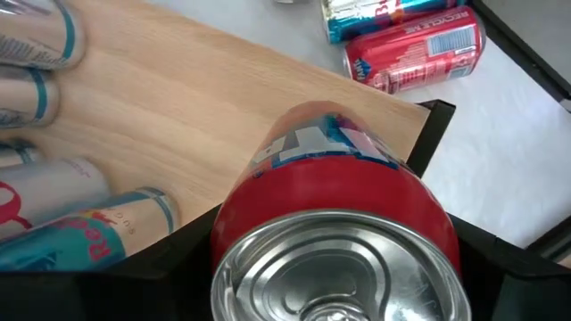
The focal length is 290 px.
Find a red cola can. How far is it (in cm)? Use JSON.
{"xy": [334, 241], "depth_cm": 6.6}
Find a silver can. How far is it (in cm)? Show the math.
Position in the image: (327, 266)
Edge pixels: (219, 265), (451, 265)
Size in pixels = 451 - 219 = 232 px
True size ≈ 5.2 cm
Depth = focal length · true size / size in pixels = 290 · 5.2 / 232 = 6.5 cm
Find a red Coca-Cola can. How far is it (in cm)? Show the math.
Position in the image: (423, 53)
Edge pixels: (407, 23), (426, 84)
Size in pixels = √((426 - 407)² + (84 - 23)²) = 64 px
True size ≈ 6.0 cm
Depth = focal length · true size / size in pixels = 290 · 6.0 / 64 = 27.2 cm
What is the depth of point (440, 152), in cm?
33.6
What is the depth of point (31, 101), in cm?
21.3
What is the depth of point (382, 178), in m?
0.07
